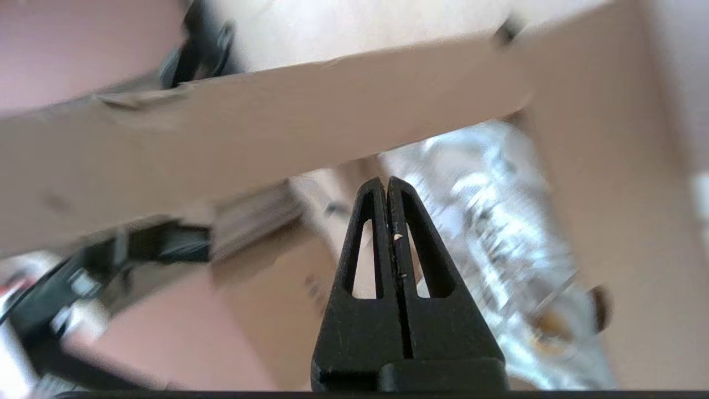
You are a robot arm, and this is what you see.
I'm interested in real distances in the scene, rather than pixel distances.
- Distance (point (258, 54), point (322, 51)): 0.360 m
- point (322, 51) depth value: 0.565 m
- lens-to-point (472, 18) distance: 0.292 m
